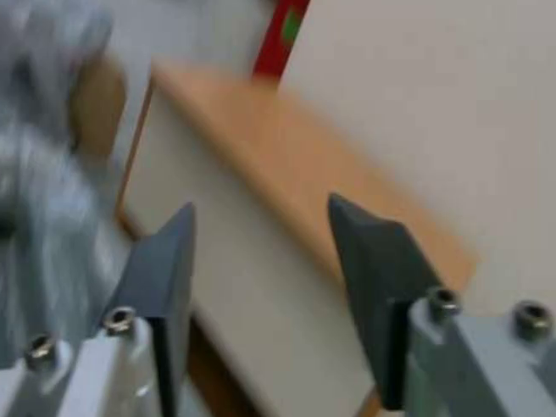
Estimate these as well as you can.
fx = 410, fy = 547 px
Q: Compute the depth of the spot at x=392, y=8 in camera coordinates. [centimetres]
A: 72.7 centimetres.
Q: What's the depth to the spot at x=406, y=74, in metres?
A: 0.723 metres.
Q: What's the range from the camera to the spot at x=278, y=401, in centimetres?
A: 47.2 centimetres.
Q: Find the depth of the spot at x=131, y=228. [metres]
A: 0.584 metres.
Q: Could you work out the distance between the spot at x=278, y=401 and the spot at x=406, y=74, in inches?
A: 18.6 inches.
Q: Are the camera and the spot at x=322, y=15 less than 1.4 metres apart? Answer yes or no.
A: Yes.
